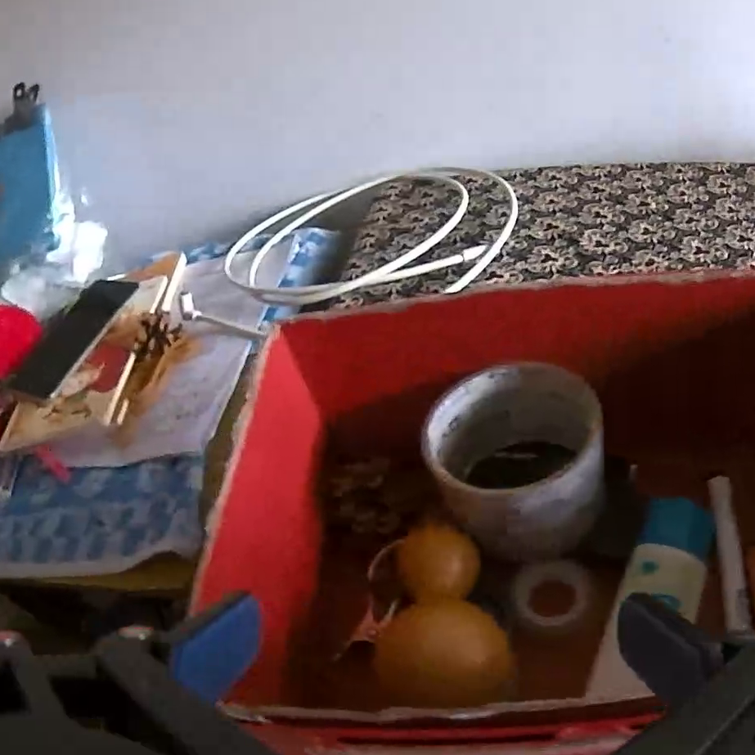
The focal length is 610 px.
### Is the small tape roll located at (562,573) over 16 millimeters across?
yes

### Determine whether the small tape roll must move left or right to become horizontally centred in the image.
left

